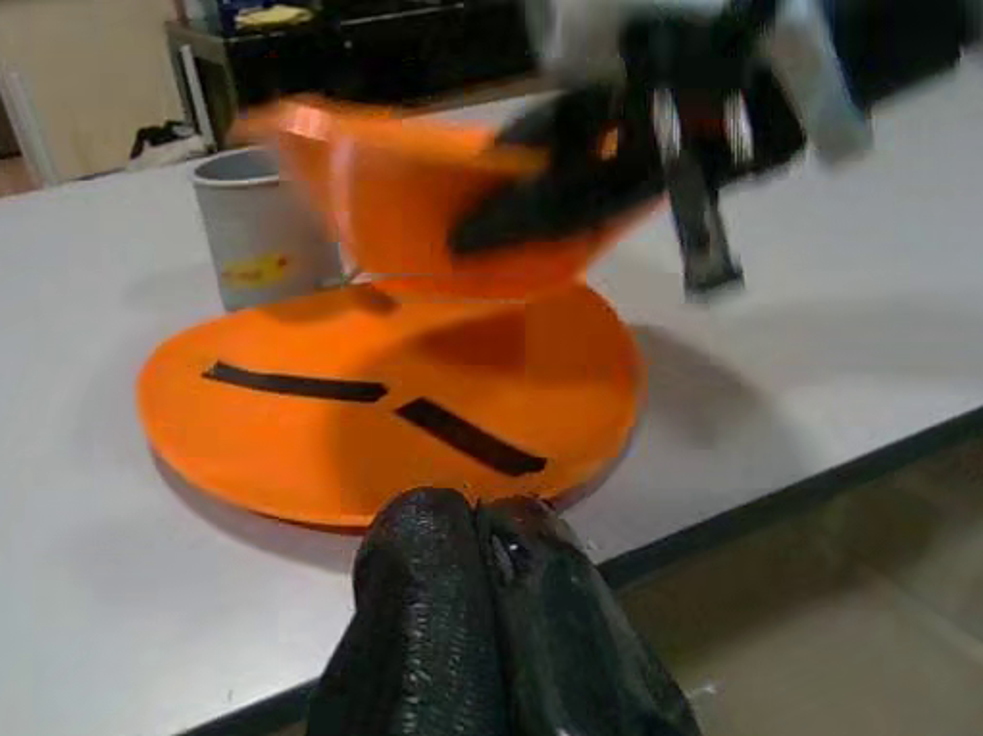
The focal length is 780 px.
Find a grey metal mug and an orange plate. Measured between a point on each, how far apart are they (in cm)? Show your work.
Grey metal mug: at (272, 250), depth ≈ 41.9 cm
Orange plate: at (545, 371), depth ≈ 36.0 cm
Gap across the image ≈ 15.4 cm
Depth gap = 41.9 - 36.0 = 5.9 cm
Distance = sqrt(gap across the image^2 + depth gap^2) = sqrt(15.4^2 + 5.9^2) = 16.5 cm
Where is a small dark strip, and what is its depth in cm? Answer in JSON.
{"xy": [426, 414], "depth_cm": 34.2}
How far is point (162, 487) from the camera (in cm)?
32.2
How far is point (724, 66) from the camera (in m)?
0.205
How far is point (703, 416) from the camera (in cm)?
33.2
